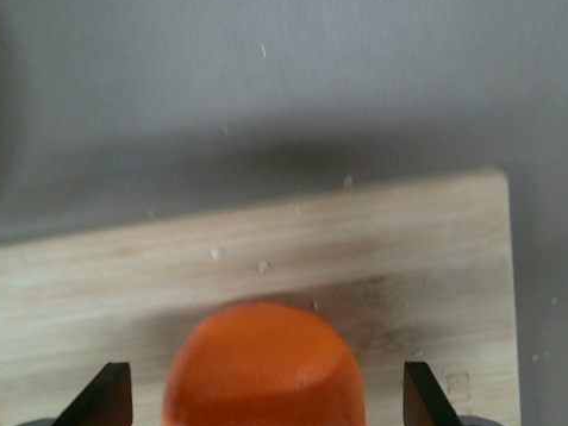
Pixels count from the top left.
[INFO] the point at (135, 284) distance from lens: 188 millimeters
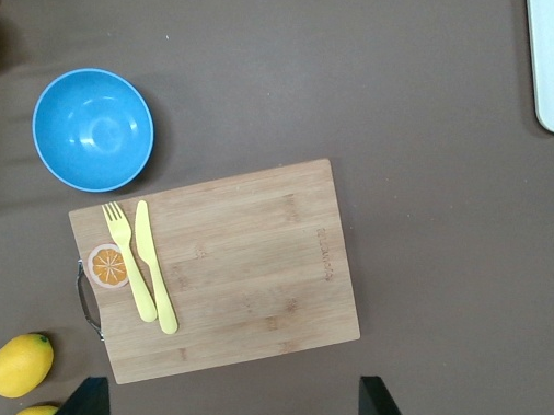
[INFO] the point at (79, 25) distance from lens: 502 millimeters
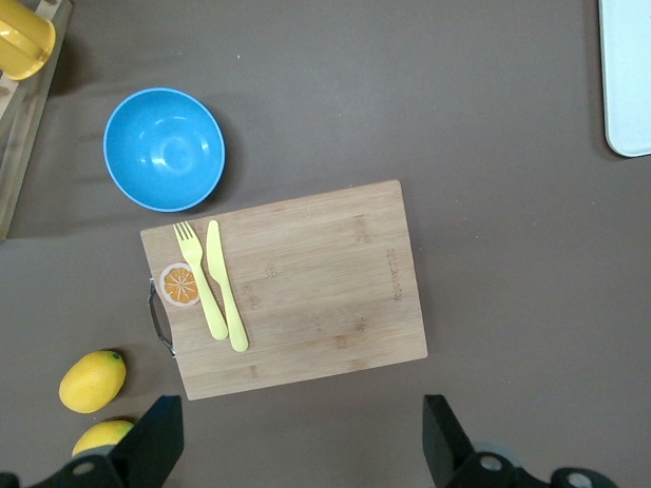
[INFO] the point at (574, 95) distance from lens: 495 millimeters
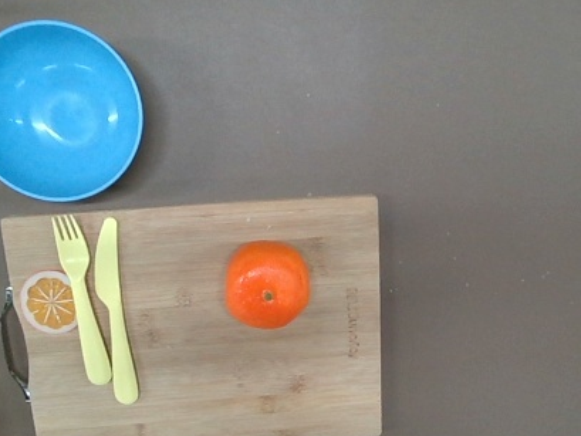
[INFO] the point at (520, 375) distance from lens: 542 millimeters
